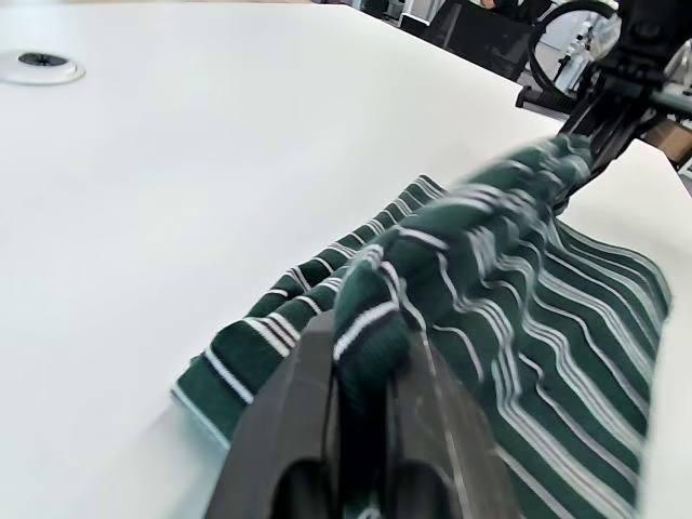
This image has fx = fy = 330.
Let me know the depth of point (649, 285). 224 mm
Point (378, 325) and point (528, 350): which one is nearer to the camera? point (378, 325)
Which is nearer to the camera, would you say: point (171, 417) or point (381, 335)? point (381, 335)
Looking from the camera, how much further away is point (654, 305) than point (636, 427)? 60 mm
